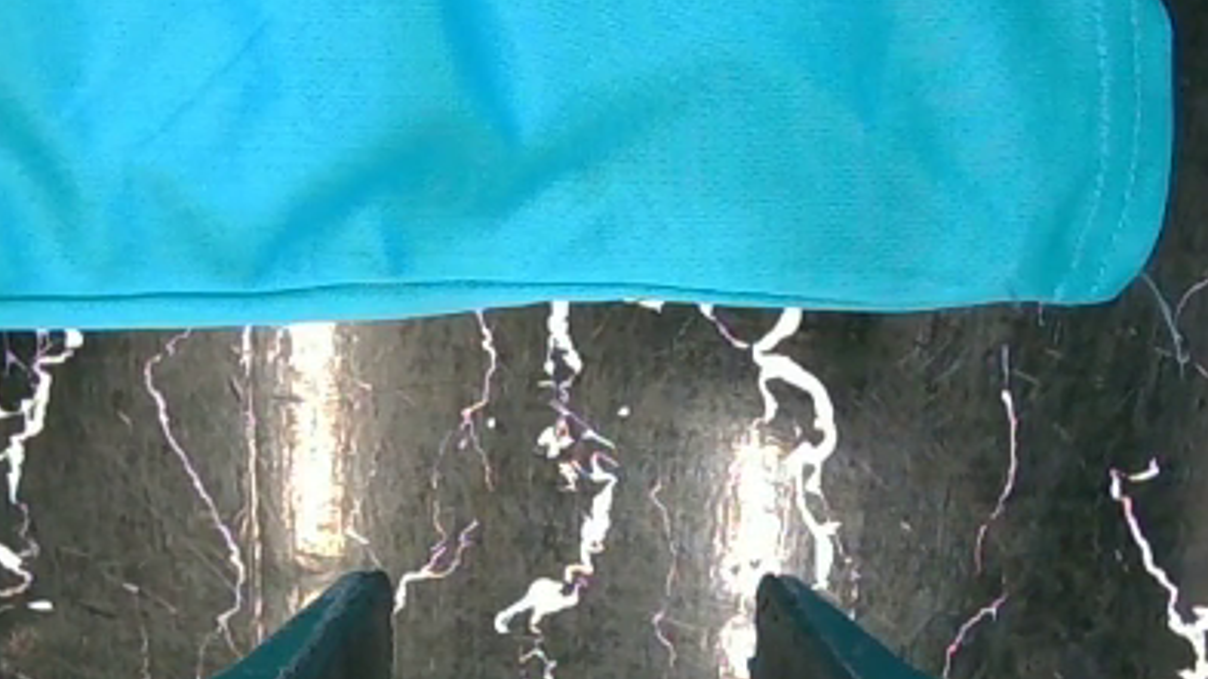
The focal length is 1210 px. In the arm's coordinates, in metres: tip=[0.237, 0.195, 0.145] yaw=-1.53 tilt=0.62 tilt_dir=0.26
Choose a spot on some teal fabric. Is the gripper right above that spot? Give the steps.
Teal fabric: pixel (10, 13)
Where the gripper would land: (661, 380)
Offset right in the picture: about -0.146 m
Offset up in the picture: about 0.083 m
Picture right, in the arm's axes = (cos(yaw), sin(yaw)) = (cos(-1.53), sin(-1.53)) = (0.041, -0.999)
Picture up, in the arm's axes = (-sin(yaw), cos(yaw)) = (0.999, 0.041)
Move = offset right * picture right + offset up * picture up = -0.146 * (0.041, -0.999) + 0.083 * (0.999, 0.041) = (0.077, 0.149) m
New position = tip + move = (0.237, 0.195) + (0.077, 0.149) = (0.314, 0.344) m
Length of the move = sqrt(0.077^2 + 0.149^2) = 0.168 m
Lined up (within 0.02 m)? 0.168 >= 0.02, so no
